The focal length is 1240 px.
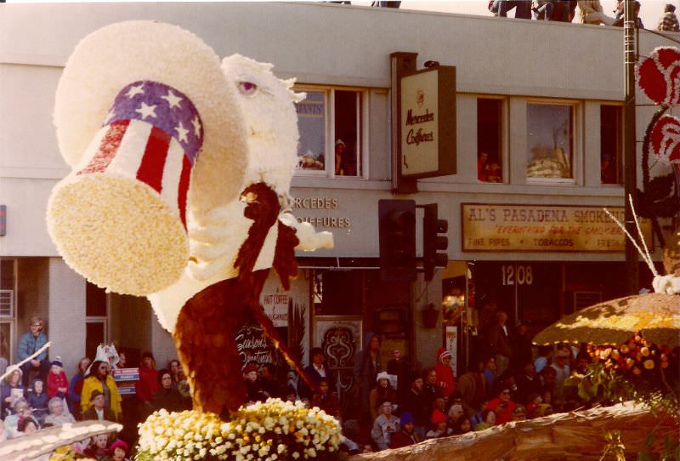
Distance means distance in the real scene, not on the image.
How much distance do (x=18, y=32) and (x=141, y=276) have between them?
14.1 metres

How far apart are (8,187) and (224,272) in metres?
11.8

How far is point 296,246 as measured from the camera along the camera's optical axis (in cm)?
828

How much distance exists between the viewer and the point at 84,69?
6.14 meters

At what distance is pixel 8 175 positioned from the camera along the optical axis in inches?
733

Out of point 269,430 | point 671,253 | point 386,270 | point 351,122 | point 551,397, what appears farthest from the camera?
point 351,122

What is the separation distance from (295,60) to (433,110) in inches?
97.1

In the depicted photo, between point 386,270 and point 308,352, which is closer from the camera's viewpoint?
point 386,270

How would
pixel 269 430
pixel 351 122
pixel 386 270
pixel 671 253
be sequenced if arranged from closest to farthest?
1. pixel 269 430
2. pixel 671 253
3. pixel 386 270
4. pixel 351 122

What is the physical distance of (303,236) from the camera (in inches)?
329

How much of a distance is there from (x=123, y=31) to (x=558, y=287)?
61.6ft

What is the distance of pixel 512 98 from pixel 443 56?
5.49ft

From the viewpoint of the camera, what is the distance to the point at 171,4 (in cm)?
1931

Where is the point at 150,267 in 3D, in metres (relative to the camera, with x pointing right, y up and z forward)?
(-0.84, -0.16, 5.46)

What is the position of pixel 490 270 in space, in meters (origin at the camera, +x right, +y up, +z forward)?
(2.84, -0.74, 23.25)

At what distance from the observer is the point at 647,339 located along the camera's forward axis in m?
9.15

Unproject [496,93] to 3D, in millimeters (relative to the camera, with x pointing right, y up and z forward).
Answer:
(2891, 2515, 22781)

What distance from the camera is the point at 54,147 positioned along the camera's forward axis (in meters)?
18.8

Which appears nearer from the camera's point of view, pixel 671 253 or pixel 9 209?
pixel 671 253

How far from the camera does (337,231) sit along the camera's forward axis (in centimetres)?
2150

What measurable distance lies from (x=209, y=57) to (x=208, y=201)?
2.54 feet

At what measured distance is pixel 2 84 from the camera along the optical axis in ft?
59.1

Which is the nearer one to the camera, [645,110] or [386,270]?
[386,270]
